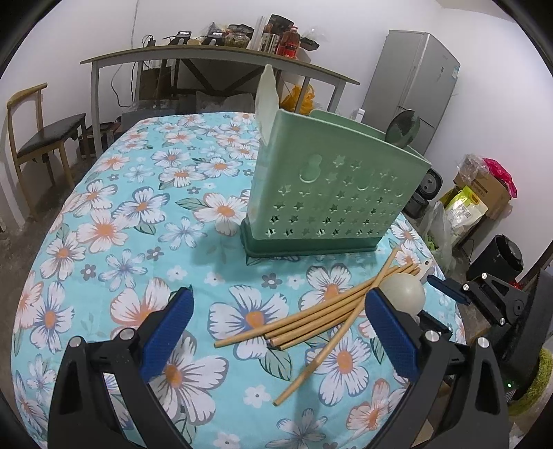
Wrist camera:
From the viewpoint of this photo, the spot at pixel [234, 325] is 6 in away.
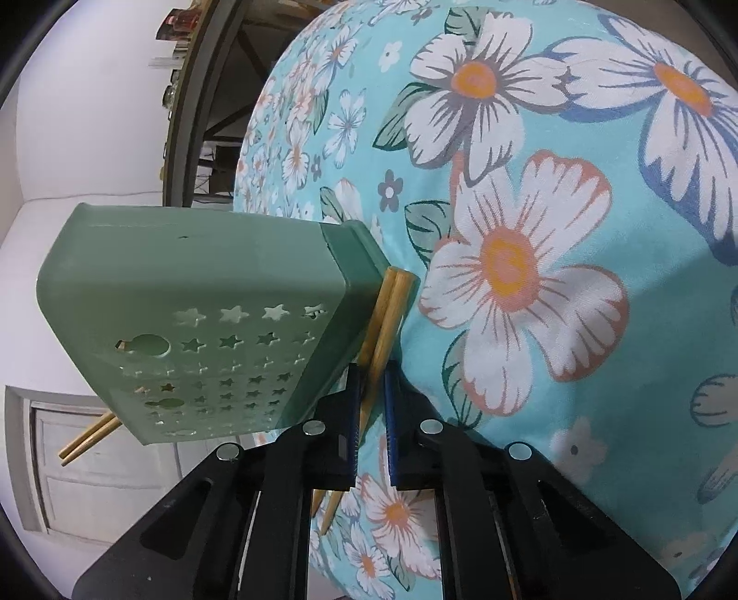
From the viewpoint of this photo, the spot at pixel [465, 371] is 3 in away.
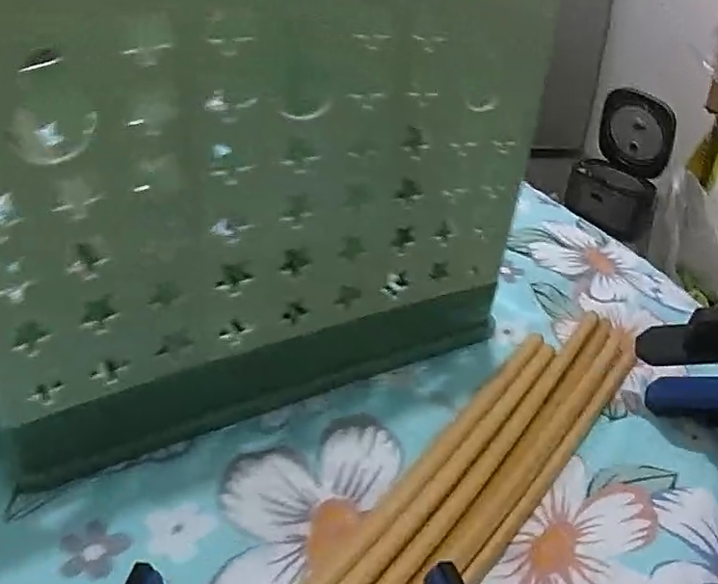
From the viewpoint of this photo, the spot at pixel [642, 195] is 60 in away.
